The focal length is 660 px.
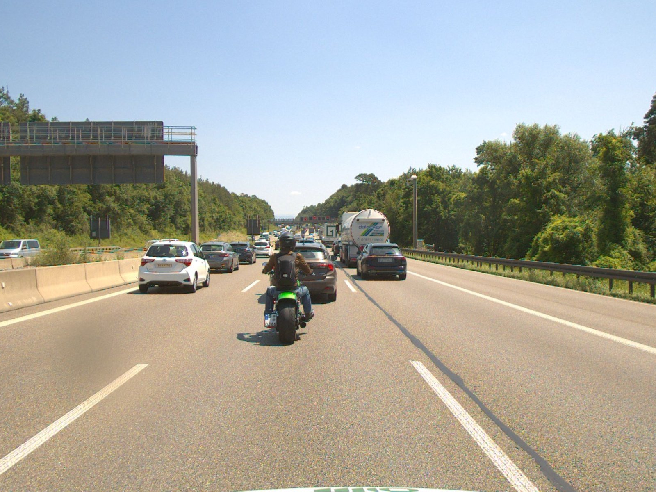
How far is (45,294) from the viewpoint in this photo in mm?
16401

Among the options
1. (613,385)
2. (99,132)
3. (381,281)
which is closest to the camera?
(613,385)

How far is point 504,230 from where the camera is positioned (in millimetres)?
71520

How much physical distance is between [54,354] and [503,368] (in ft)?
19.5

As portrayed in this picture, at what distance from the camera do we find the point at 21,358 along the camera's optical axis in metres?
8.79

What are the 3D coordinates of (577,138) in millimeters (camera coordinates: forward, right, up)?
(62012, 23479, 9616)

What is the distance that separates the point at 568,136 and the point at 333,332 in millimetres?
56523

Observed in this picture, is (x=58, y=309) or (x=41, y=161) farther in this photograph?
(x=41, y=161)

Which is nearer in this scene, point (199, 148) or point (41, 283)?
point (41, 283)

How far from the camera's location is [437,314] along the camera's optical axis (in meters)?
14.4

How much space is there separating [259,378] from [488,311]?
346 inches

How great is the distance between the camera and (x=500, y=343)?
33.2 feet

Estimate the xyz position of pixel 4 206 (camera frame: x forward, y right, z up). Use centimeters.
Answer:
(7176, -3499, 406)

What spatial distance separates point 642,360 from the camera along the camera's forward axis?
8.88m

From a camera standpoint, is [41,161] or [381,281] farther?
[41,161]

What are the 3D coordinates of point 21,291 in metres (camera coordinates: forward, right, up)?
(15.18, -7.01, -0.99)

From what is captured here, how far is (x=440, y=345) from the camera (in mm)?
10077

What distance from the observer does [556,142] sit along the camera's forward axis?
2506 inches

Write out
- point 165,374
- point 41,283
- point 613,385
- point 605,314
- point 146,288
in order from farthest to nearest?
point 146,288
point 41,283
point 605,314
point 165,374
point 613,385

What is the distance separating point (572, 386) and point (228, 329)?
6.31 meters

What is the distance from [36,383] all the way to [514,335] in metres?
7.37

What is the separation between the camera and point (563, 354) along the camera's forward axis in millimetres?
9221

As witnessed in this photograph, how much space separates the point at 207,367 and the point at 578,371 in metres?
4.56
